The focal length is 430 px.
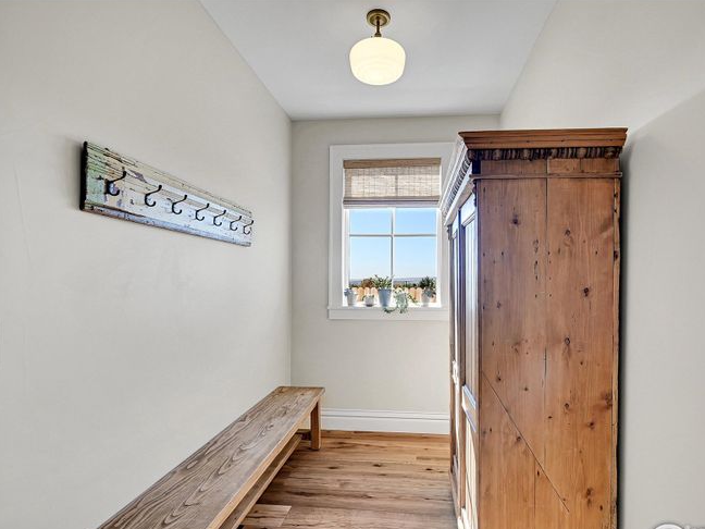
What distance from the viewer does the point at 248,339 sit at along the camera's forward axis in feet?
9.13

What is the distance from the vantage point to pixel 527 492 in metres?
1.30

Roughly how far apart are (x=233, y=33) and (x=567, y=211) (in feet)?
6.76

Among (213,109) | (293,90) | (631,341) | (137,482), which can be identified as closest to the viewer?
(631,341)

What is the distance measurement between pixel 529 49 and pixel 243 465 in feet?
8.84

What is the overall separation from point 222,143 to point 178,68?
1.60 feet

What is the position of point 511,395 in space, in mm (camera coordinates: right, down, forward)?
(506, 416, 1322)

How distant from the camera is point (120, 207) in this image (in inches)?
62.6

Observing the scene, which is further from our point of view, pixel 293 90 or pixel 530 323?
pixel 293 90

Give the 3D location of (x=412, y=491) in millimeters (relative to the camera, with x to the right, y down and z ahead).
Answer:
(358, 1338, 2464)

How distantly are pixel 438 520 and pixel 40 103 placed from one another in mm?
2361

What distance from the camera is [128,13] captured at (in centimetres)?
170

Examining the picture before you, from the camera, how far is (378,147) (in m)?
3.59

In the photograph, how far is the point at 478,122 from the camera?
348 cm

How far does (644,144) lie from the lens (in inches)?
49.0

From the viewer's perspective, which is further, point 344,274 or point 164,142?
point 344,274

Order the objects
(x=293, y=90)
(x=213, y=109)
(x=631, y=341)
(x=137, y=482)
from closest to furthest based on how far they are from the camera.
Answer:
(x=631, y=341) < (x=137, y=482) < (x=213, y=109) < (x=293, y=90)

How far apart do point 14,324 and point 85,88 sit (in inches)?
30.5

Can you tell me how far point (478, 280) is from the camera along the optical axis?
1350mm

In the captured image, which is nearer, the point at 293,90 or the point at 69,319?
the point at 69,319

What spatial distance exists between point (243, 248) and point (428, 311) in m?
1.55

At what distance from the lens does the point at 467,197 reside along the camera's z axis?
5.19ft

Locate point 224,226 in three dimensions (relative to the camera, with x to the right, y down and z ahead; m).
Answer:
(-0.69, -0.20, 2.42)
